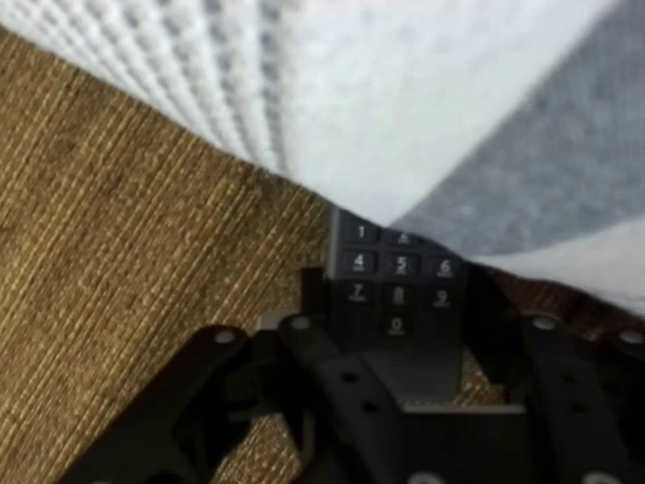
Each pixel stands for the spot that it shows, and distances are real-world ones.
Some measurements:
The vector from pixel 297,264 to pixel 412,269 has a length of 1.7 in.
Along the camera's viewing axis, pixel 66,261 is 6.9 in out.
A string stretched from pixel 78,124 to pixel 271,335 would measure 4.2 in.
Seen from the camera, pixel 297,264 lies at a depth of 6.8 in.
The distance separating pixel 66,261 and pixel 91,370 is roughly 1.6 in.
